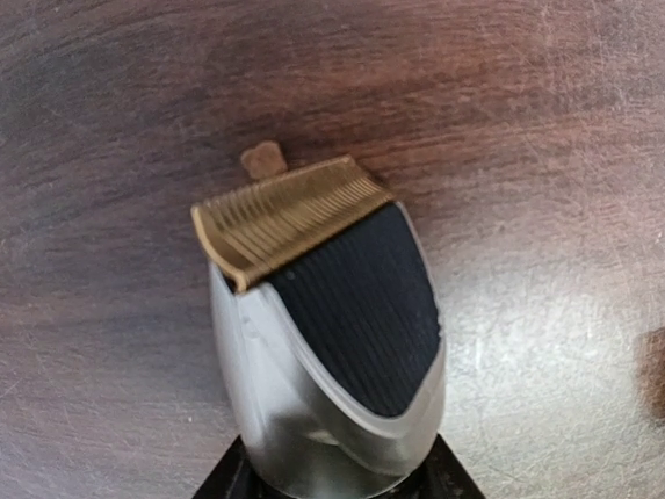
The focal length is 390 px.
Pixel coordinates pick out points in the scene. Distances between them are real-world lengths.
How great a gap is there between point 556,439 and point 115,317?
0.470ft

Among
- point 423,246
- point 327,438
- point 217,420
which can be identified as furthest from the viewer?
point 217,420

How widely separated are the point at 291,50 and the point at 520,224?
0.206ft

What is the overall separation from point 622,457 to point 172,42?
0.20m

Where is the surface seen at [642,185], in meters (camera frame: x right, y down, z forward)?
(0.079, -0.017, 0.078)

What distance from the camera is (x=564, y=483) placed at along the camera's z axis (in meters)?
0.12

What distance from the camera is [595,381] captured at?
9.8 cm

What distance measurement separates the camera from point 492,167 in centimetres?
7.9

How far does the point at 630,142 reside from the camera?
2.92 inches

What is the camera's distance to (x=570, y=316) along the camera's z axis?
90 millimetres

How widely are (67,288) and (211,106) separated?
0.216 ft

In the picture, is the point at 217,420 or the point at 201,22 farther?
the point at 217,420

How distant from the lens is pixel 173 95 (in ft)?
0.25

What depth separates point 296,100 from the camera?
0.07 m

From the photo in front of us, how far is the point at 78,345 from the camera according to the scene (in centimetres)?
9.9

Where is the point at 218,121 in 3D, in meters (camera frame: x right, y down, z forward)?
(-0.024, -0.027, 0.077)

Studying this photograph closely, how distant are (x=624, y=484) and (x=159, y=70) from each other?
0.23 metres

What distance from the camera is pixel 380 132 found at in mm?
77

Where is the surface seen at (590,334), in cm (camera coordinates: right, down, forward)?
(7.3, 2.4, 9.2)

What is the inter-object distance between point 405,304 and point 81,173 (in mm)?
81

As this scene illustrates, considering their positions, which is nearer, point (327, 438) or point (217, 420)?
point (327, 438)

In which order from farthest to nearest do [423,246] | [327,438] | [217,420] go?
[217,420] > [423,246] > [327,438]

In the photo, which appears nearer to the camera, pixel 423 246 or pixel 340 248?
pixel 340 248
